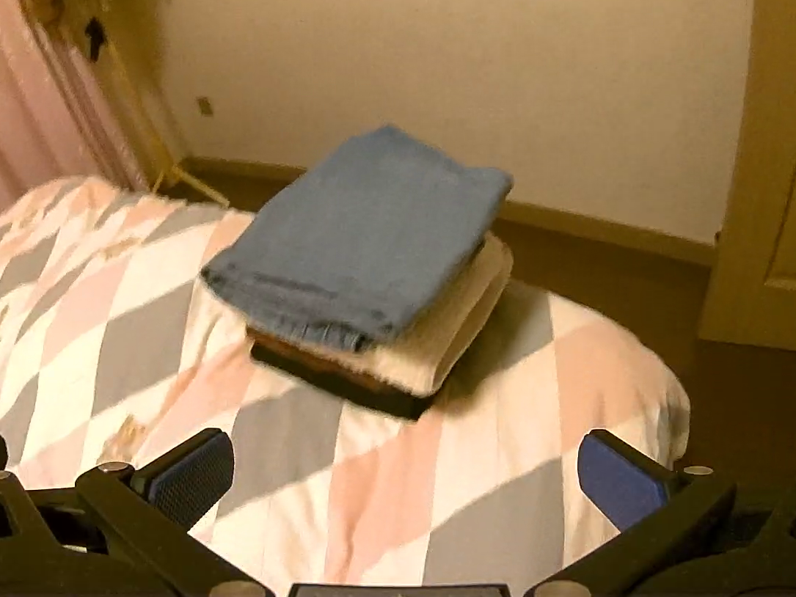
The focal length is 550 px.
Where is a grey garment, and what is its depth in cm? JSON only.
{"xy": [342, 259], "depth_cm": 51.0}
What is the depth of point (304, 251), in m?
0.533
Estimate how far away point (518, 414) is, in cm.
51.6
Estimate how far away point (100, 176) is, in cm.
178.8
